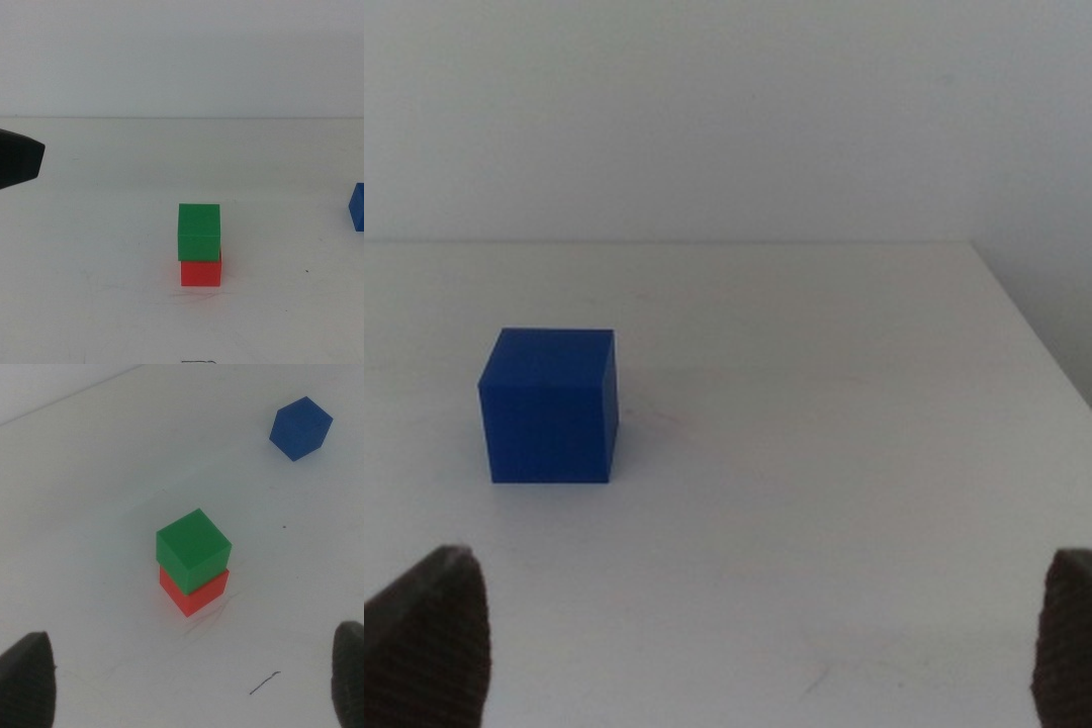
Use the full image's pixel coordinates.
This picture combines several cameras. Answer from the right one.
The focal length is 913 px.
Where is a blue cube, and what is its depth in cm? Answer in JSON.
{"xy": [553, 405], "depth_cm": 38.6}
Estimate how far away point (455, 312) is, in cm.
55.3
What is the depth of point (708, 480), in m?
0.414
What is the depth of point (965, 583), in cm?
35.8
